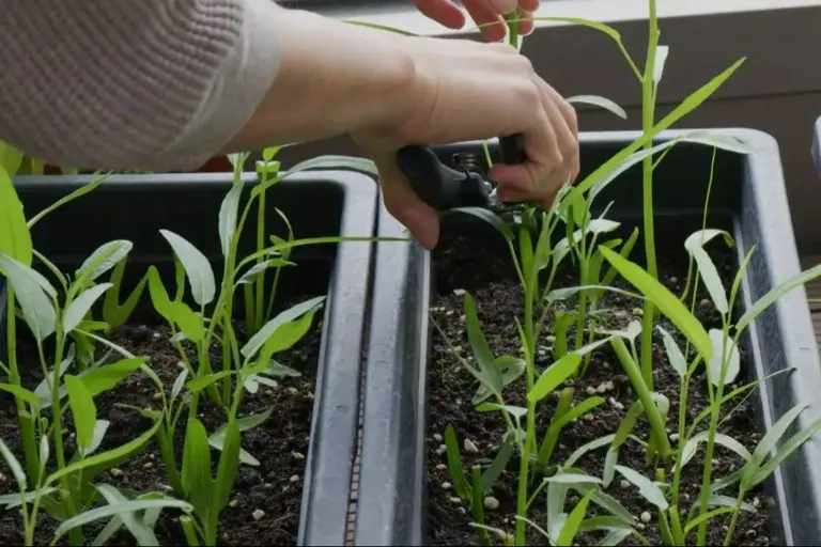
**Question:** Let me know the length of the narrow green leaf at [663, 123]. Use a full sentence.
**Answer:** In the real world, the longest dimension of the narrow green leaf at [663, 123] is about 137 millimetres.

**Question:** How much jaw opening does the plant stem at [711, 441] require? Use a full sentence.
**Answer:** From the image, the width of the plant stem at [711, 441] is estimated at 4 millimetres.

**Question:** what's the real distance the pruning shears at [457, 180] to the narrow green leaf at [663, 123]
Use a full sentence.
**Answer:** distance from the pruning shears at [457, 180] to the narrow green leaf at [663, 123] is roughly 153 millimetres

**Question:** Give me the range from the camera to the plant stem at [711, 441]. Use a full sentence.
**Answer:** Seen from the camera, the plant stem at [711, 441] lies at a depth of 1123 millimetres.

